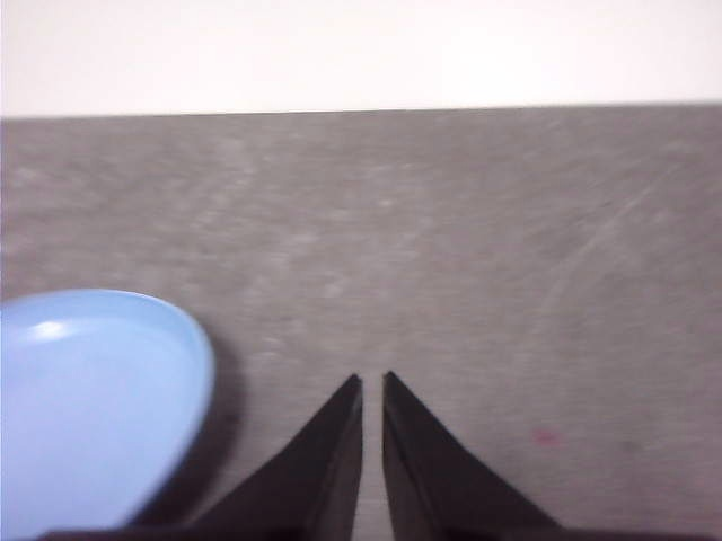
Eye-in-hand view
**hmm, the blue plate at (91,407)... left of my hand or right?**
left

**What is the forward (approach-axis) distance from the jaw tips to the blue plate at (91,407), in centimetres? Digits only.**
12.2

